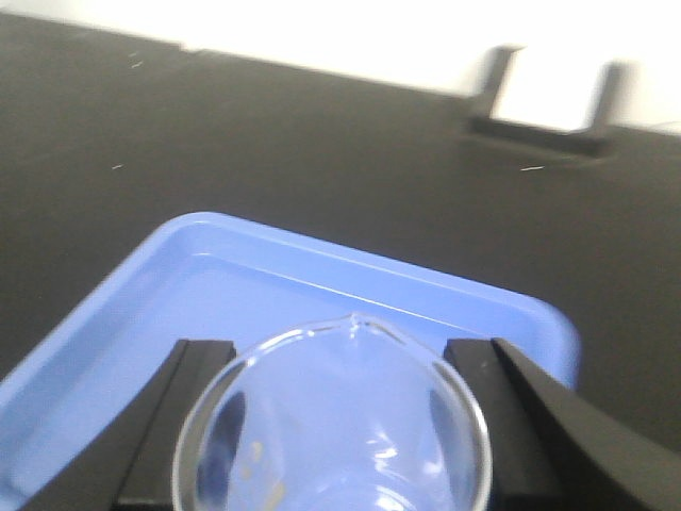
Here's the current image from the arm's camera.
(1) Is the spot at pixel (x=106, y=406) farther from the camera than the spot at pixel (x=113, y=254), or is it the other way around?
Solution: spot at pixel (x=113, y=254)
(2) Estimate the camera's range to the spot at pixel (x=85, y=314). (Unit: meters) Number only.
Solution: 0.368
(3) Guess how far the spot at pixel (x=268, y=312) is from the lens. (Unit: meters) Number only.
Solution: 0.407
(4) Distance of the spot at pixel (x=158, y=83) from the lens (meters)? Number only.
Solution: 0.718
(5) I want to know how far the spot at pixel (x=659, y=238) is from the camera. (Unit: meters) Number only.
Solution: 0.470
